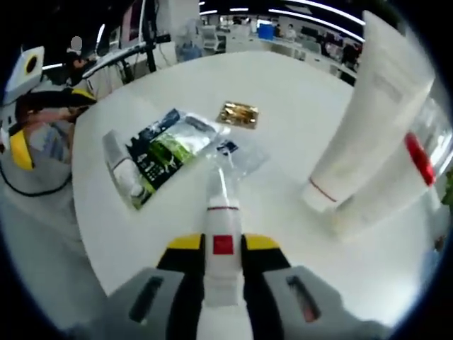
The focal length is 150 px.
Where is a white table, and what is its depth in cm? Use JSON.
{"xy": [297, 107], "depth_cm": 26.9}
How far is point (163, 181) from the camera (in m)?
0.16
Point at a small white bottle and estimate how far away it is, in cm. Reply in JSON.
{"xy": [221, 241], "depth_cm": 10.0}
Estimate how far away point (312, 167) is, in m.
0.17
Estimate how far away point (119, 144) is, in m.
0.16
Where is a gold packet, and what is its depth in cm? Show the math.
Location: (237, 113)
Edge pixels: (220, 111), (258, 118)
Apparent span = √((258 − 220)² + (118 − 111)²) = 39 px
Physical span ≈ 6.5 cm
Distance from the camera = focal length × physical span ÷ apparent span = 150 × 6.5 ÷ 39 = 25.0 cm
